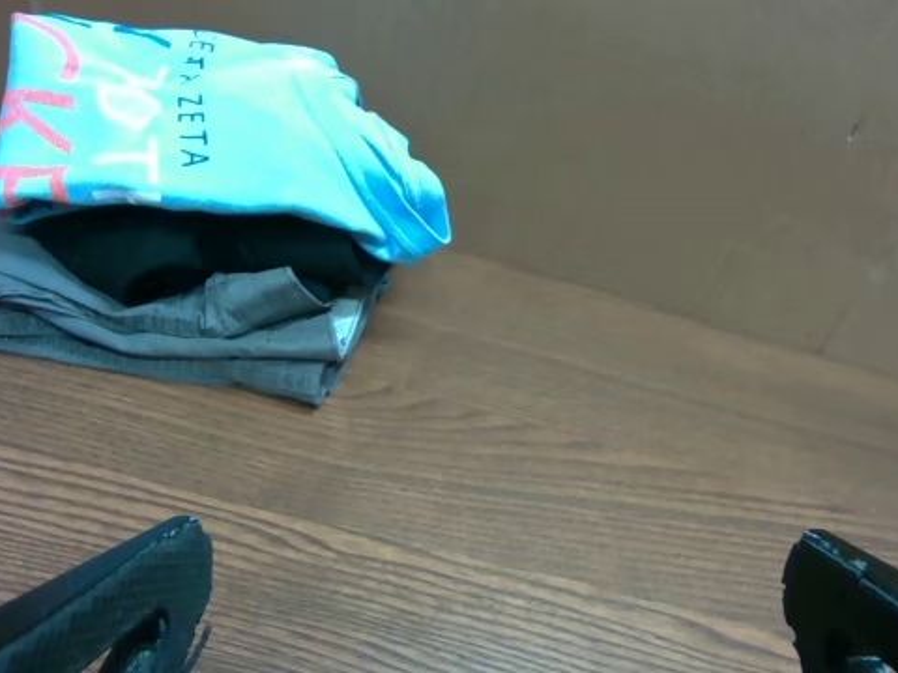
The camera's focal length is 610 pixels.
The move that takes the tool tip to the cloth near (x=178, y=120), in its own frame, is 18.4 cm to the left, 3.2 cm up and 29.1 cm forward.
